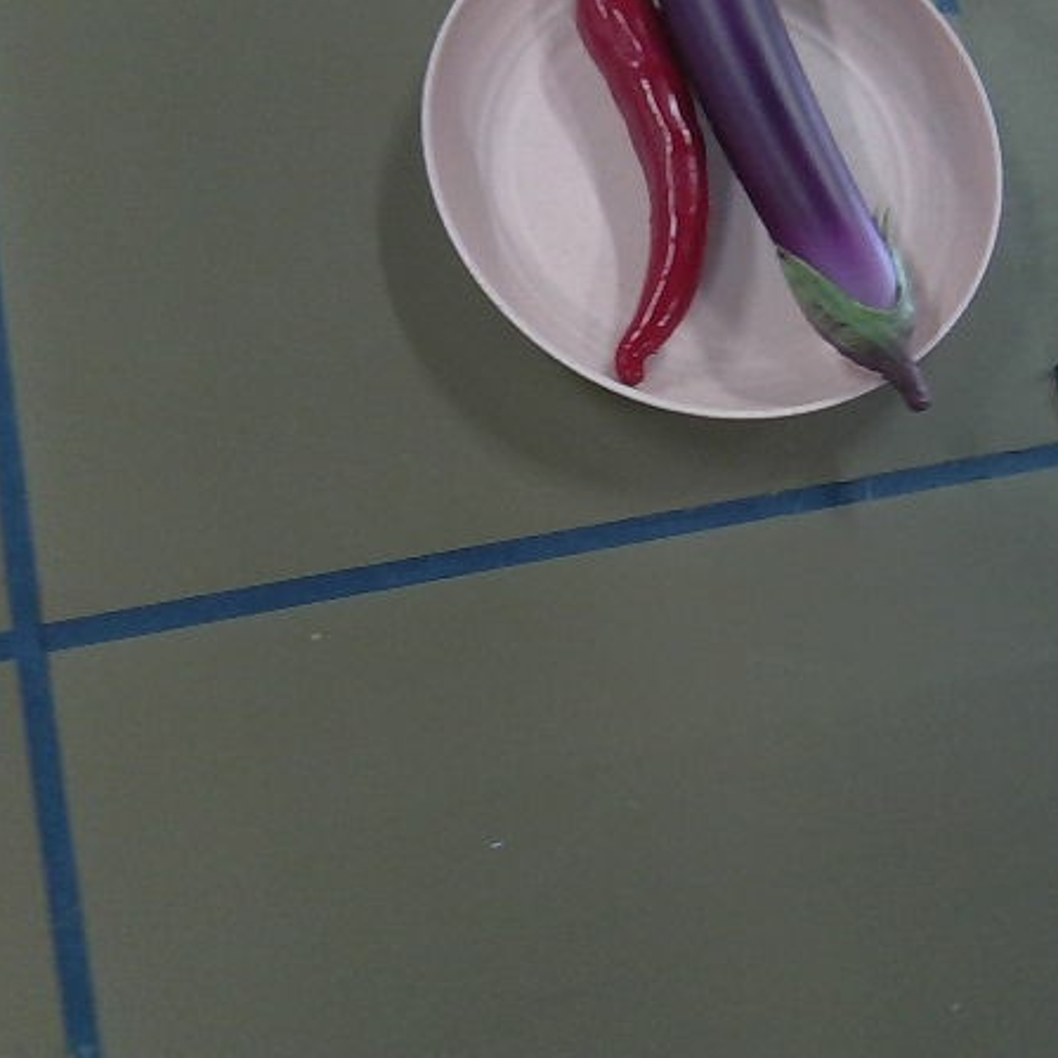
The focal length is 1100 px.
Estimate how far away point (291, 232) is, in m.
0.419
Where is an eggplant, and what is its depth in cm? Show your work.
Pixel: (846, 272)
Edge pixels: (741, 186), (834, 144)
Size in pixels = √((834 - 741)² + (186 - 144)²) = 102 px
Actual size ≈ 3.7 cm
Distance = focal length · actual size / size in pixels = 1100 · 3.7 / 102 = 39.9 cm
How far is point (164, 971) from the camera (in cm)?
35.8
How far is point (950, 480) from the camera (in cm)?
44.1
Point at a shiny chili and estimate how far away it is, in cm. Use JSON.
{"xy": [619, 24], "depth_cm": 42.5}
